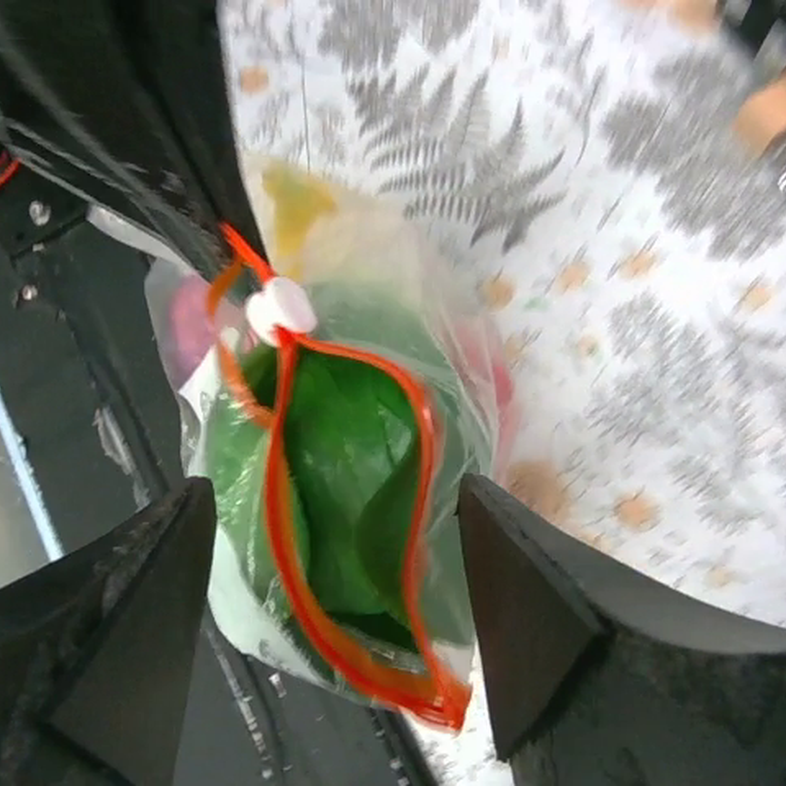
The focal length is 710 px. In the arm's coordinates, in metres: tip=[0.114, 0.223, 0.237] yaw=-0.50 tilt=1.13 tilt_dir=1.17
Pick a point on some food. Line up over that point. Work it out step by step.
Food: pixel (344, 465)
Going straight down, the gripper lands at: (357, 500)
Error right in the picture ≈ -0.003 m
Error up in the picture ≈ 0.008 m
Picture right, in the arm's axes = (cos(yaw), sin(yaw)) = (cos(-0.50), sin(-0.50)) = (0.878, -0.479)
Picture up, in the arm's axes = (-sin(yaw), cos(yaw)) = (0.479, 0.878)
Move = error right × picture right + error up × picture up = -0.003 × (0.878, -0.479) + 0.008 × (0.479, 0.878) = (0.001, 0.008) m
Target = tip + move = (0.114, 0.223) + (0.001, 0.008) = (0.115, 0.231) m
Distance to move = √(0.001² + 0.008²) = 0.008 m
Lined up to begin with (within 0.02 m)? 0.008 < 0.02, so yes
